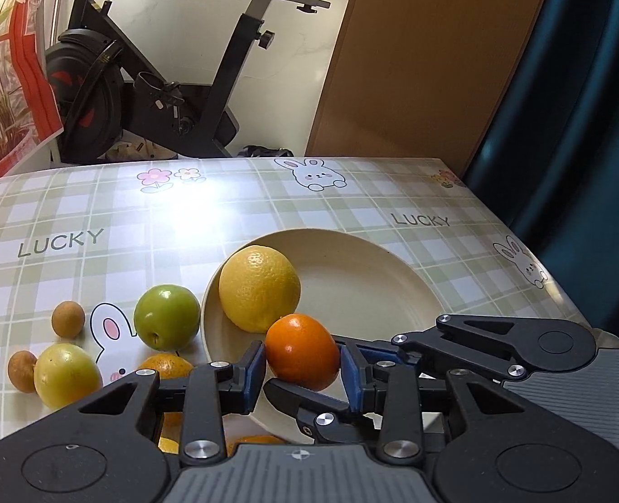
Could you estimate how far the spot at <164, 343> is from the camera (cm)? 19.0 centimeters
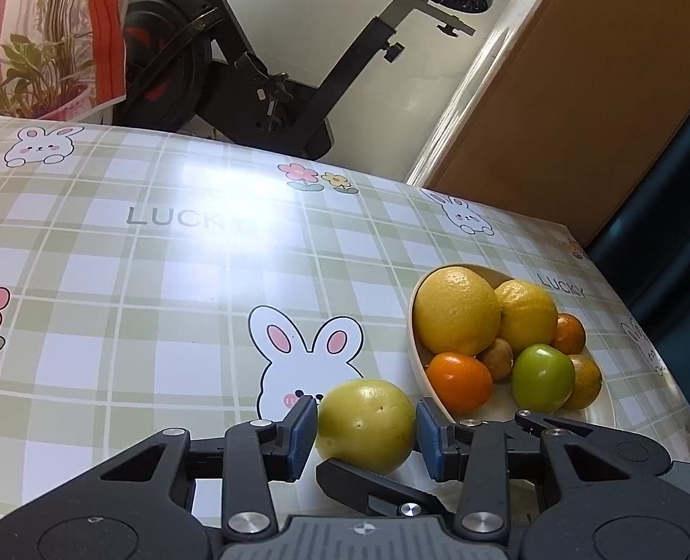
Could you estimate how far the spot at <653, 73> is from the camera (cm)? 41.4 centimeters
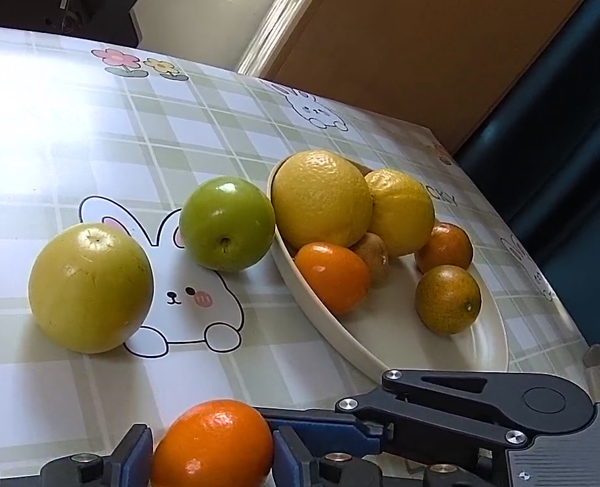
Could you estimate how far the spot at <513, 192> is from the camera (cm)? 68.3 centimeters
